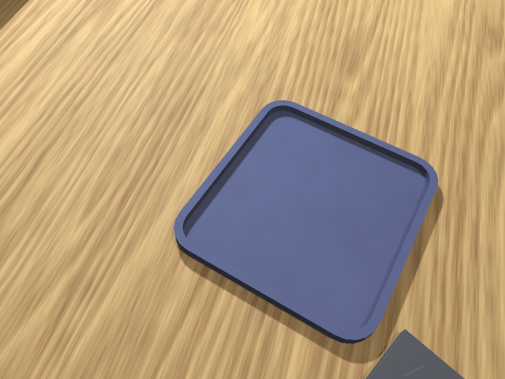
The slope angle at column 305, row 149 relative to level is 0 deg.
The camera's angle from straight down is 33 deg.
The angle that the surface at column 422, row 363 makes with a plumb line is 90 deg.
